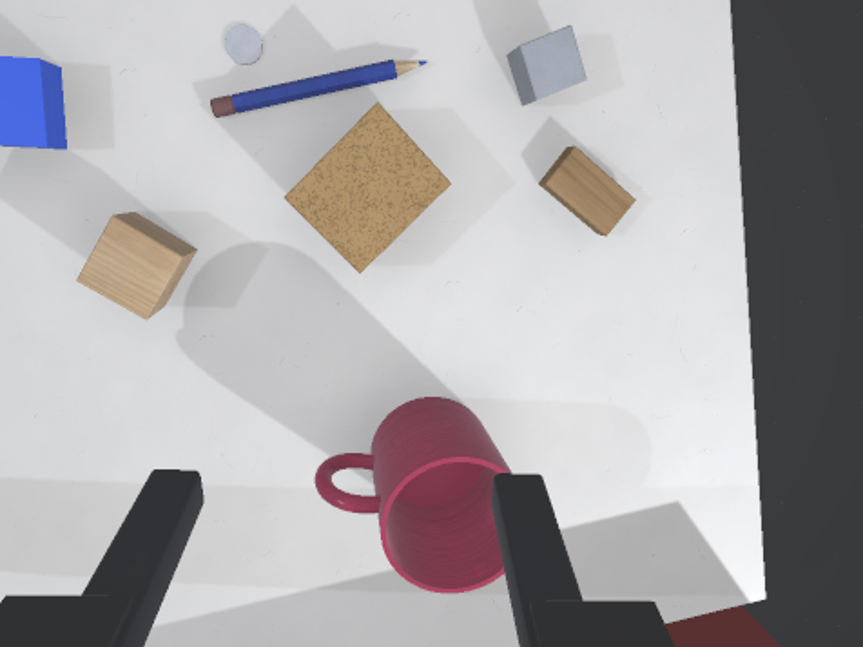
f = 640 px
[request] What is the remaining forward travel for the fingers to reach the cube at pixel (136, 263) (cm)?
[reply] 22.1 centimetres.
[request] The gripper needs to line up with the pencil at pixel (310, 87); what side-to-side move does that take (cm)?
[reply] Left by 3.9 centimetres.
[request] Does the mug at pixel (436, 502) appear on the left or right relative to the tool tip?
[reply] Right.
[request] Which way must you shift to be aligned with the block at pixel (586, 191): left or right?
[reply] Right.
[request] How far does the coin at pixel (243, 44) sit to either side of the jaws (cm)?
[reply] Left by 7.7 centimetres.
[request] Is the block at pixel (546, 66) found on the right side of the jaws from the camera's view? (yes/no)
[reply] Yes.
